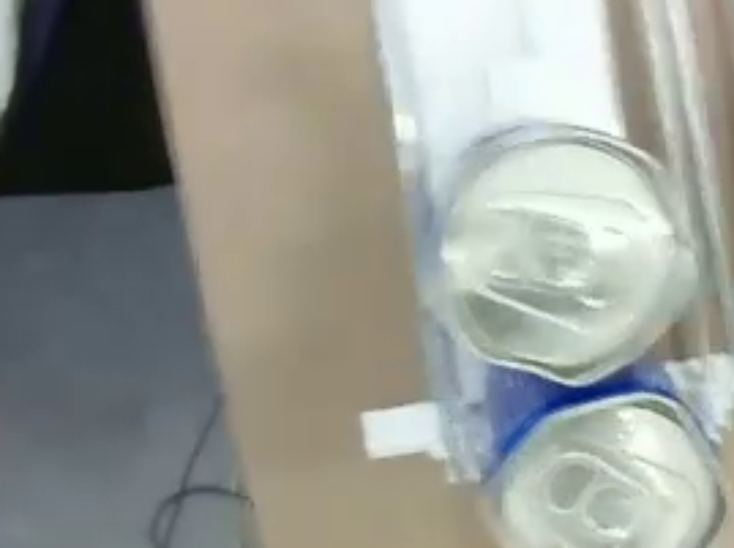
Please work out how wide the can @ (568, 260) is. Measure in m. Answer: ~0.052 m.
